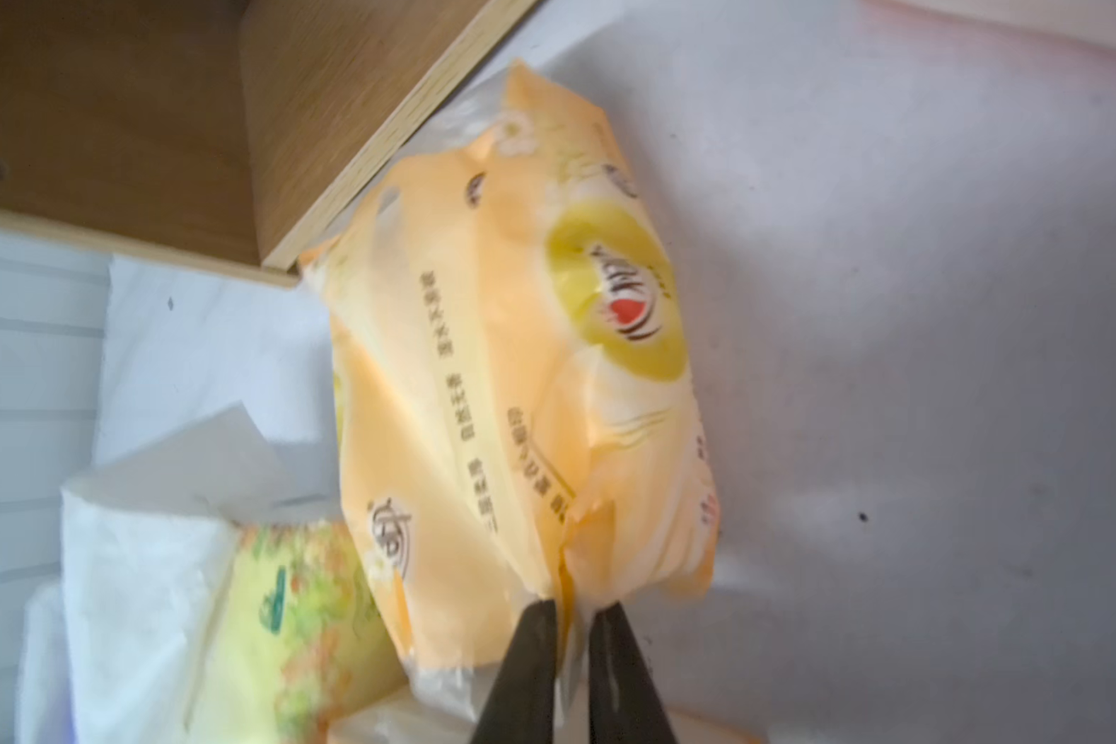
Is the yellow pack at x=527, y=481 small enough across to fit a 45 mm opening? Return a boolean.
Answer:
False
